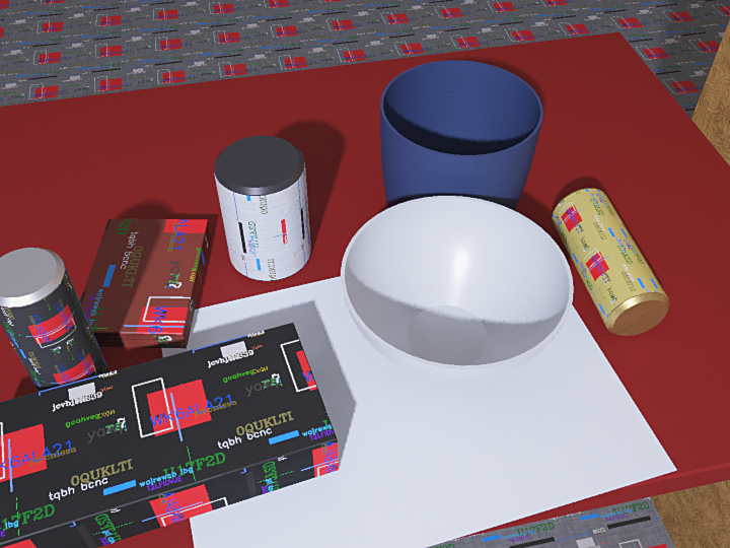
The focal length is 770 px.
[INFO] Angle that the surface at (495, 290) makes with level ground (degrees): 45 deg
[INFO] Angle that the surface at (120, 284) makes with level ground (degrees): 0 deg
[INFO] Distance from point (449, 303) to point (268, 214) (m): 0.17 metres
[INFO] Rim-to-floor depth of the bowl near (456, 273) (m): 0.08 metres
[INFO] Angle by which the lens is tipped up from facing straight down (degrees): 42 deg
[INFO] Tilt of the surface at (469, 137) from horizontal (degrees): 84 deg
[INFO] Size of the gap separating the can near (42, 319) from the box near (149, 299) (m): 0.01 metres
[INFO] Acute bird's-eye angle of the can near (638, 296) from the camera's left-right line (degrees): 79 deg
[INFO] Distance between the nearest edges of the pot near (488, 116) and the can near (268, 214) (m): 0.08 metres
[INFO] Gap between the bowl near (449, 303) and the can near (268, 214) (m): 0.06 metres
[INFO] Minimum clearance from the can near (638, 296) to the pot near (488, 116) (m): 0.03 metres
